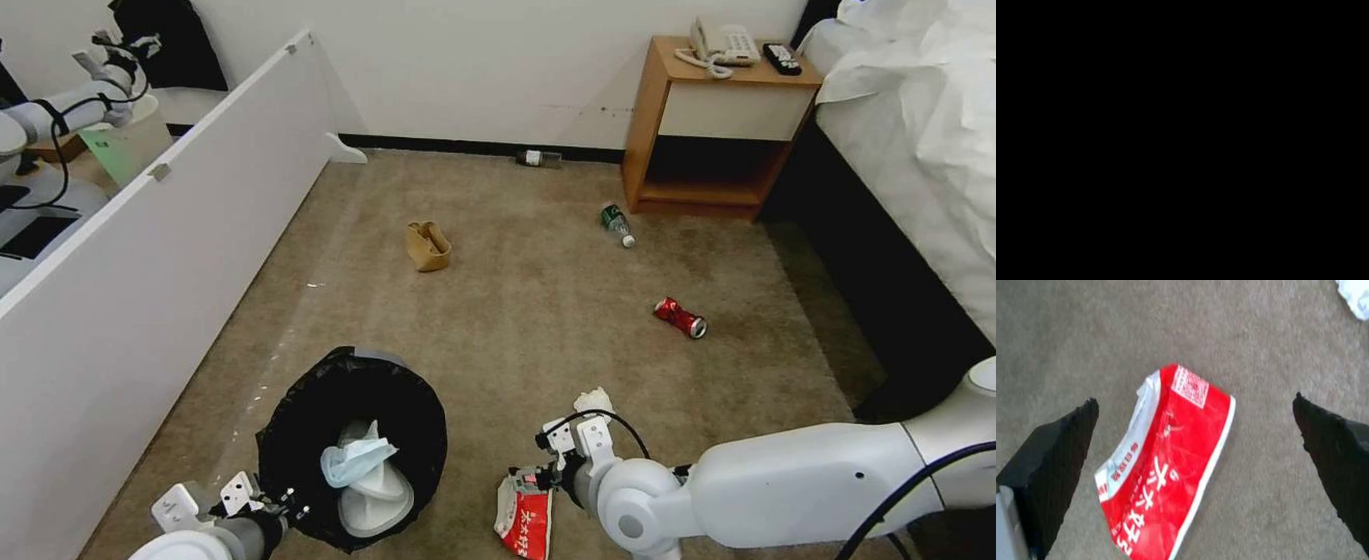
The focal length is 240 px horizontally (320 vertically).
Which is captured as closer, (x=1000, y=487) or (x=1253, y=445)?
(x=1000, y=487)

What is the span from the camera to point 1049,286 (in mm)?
301

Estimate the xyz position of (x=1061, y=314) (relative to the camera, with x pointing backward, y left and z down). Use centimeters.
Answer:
(-29.6, 15.4, -10.0)

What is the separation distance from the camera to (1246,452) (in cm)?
26.8

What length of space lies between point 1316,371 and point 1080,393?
27.6cm

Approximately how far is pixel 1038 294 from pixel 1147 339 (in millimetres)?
153

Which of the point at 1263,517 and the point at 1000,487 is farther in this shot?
the point at 1263,517

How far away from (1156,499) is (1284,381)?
172 millimetres

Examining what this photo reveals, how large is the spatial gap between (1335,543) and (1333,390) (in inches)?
4.80

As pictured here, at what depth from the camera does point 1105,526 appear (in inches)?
10.48

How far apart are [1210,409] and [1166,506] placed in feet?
0.285

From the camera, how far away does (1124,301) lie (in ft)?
0.965

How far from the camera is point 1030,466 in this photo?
0.245ft

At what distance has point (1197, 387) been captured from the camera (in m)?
0.249

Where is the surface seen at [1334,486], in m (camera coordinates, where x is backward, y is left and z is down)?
(-0.097, -0.060, 0.020)

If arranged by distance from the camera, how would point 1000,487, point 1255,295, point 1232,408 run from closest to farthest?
point 1000,487 < point 1232,408 < point 1255,295

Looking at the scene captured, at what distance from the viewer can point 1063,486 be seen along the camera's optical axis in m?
0.090

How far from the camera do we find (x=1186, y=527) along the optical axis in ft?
0.803

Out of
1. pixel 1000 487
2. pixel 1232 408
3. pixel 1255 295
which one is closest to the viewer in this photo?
pixel 1000 487

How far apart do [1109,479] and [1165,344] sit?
0.450ft

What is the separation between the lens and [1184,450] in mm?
248

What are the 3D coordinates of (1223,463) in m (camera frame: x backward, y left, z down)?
(-0.268, -0.045, 0.036)

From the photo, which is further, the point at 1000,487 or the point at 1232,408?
the point at 1232,408
